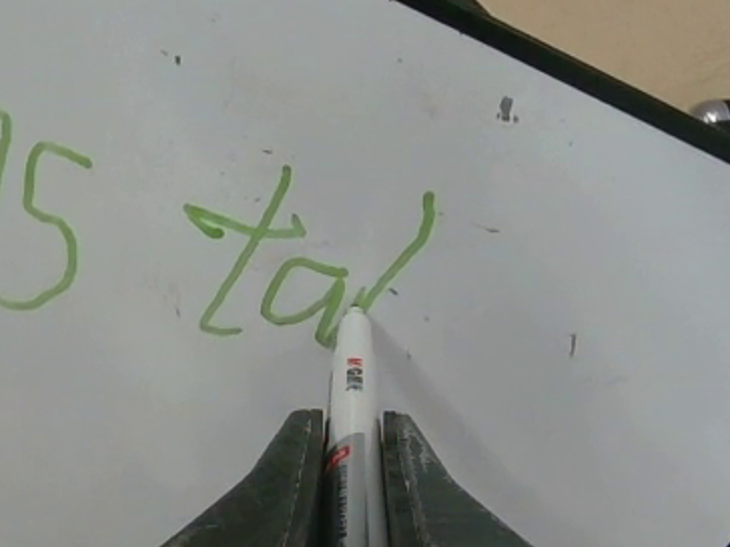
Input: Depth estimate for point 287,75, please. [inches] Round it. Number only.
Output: 7
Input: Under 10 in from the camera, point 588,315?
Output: yep
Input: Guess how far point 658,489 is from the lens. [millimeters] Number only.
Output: 215
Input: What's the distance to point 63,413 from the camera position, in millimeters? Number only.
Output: 217
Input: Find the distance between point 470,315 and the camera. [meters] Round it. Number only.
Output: 0.20
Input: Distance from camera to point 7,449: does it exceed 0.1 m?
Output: yep
